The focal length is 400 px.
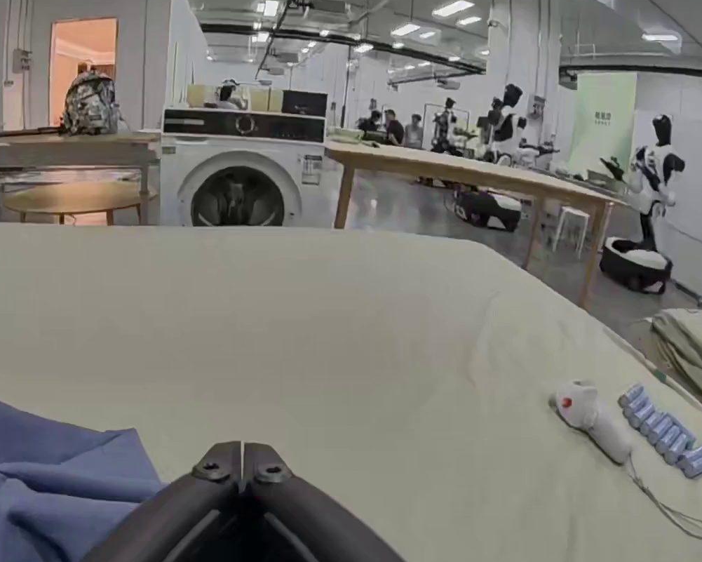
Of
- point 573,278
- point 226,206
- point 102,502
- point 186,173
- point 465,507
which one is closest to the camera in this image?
point 102,502

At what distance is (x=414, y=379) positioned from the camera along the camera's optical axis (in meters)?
0.465

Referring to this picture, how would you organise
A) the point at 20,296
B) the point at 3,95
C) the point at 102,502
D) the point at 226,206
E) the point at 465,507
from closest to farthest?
1. the point at 102,502
2. the point at 465,507
3. the point at 20,296
4. the point at 226,206
5. the point at 3,95

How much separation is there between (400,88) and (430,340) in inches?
318.28

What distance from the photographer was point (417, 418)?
402mm

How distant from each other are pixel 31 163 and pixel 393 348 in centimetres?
153.7

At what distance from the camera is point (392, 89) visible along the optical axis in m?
7.561

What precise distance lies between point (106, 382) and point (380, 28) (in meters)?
8.876

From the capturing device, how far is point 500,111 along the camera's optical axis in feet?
13.097

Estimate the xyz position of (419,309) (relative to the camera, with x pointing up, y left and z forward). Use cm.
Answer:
(-4.5, -11.3, 65.0)

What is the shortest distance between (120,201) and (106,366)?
1.400m

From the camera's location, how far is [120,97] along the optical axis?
4954 millimetres

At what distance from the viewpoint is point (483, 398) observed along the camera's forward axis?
450 millimetres

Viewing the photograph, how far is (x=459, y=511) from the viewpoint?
29.8 cm

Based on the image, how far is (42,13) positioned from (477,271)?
279.84 inches

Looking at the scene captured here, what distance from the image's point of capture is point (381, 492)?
12.02 inches

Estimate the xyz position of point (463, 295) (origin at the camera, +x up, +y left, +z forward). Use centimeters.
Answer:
(-2.7, -21.2, 73.7)

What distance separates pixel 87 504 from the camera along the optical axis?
20.9 centimetres

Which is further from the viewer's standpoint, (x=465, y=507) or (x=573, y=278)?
(x=573, y=278)

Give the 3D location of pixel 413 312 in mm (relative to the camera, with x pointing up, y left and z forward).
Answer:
(-49, -100, 634)

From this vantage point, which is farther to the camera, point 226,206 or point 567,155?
point 567,155

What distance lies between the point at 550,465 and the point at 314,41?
8.338m

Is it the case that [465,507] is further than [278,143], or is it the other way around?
[278,143]
